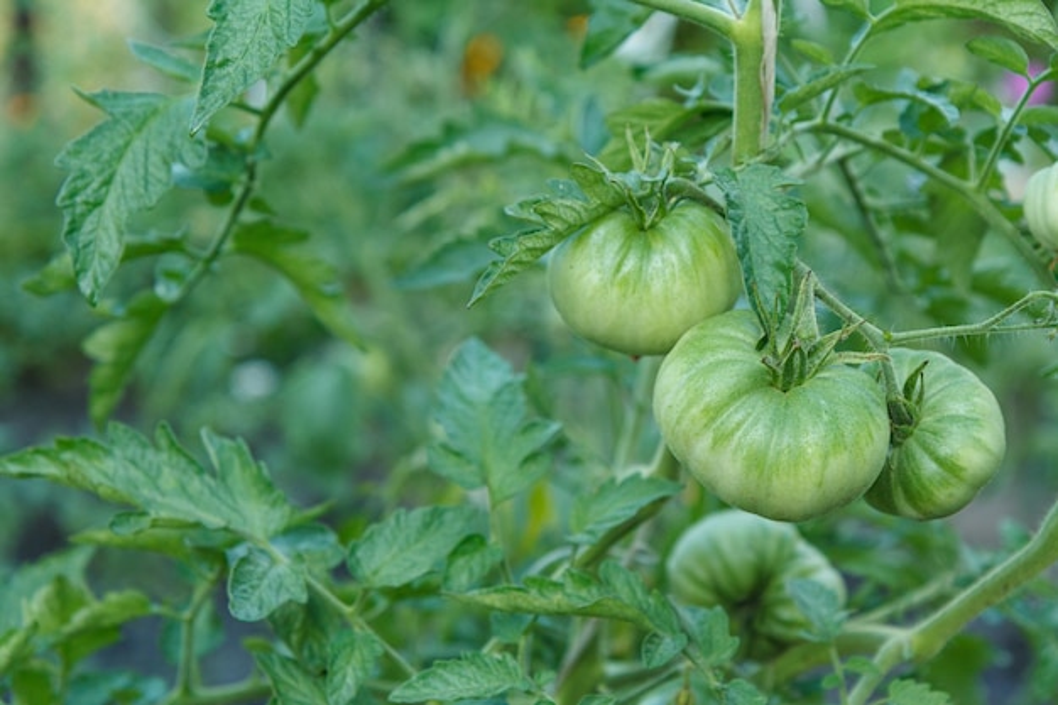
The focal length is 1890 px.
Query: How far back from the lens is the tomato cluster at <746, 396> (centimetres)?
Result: about 62.5 cm
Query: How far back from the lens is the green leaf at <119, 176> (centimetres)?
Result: about 71.2 cm
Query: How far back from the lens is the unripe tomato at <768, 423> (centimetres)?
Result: about 62.1 cm
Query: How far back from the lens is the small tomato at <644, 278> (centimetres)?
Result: about 65.6 cm
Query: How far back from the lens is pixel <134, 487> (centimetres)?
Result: about 74.4 cm
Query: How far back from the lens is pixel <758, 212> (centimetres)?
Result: about 61.9 cm
